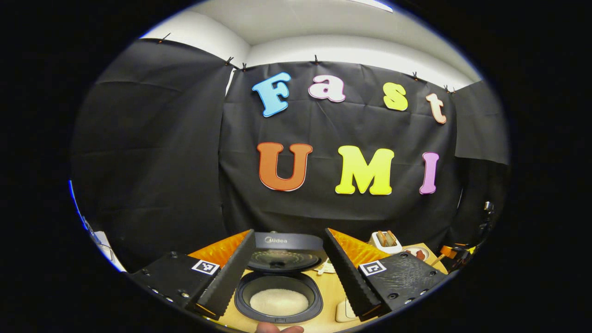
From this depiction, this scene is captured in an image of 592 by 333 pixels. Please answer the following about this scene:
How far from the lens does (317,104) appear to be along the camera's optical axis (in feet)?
2.640

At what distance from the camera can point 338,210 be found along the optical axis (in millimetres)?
769

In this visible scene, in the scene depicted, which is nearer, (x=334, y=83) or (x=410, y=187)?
(x=410, y=187)

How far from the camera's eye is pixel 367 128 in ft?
2.447

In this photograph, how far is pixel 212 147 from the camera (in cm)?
77.5

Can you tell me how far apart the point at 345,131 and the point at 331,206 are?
48.1 cm

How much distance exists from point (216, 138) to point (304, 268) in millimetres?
869

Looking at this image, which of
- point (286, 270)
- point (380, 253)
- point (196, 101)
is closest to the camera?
point (380, 253)

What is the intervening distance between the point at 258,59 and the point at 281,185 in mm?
1098

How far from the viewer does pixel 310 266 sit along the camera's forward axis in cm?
33.0

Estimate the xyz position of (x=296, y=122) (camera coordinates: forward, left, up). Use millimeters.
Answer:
(827, -9, 296)

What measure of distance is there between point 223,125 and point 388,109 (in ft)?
3.433

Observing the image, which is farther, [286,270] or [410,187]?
[410,187]

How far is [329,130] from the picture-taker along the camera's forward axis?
795 mm

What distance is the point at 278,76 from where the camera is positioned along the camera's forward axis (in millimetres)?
816

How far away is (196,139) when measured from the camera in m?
0.673

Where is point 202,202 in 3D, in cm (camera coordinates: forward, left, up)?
(71.3, 53.5, -23.3)

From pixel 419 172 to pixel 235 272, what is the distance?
3.257 feet

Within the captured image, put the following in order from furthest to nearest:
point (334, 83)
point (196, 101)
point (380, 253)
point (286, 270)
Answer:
1. point (334, 83)
2. point (196, 101)
3. point (286, 270)
4. point (380, 253)

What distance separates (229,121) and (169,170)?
1.654 ft

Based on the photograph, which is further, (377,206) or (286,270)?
(377,206)

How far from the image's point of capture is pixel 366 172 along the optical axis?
0.758 m

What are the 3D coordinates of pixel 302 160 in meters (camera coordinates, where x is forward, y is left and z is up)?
(0.818, -0.042, 0.045)
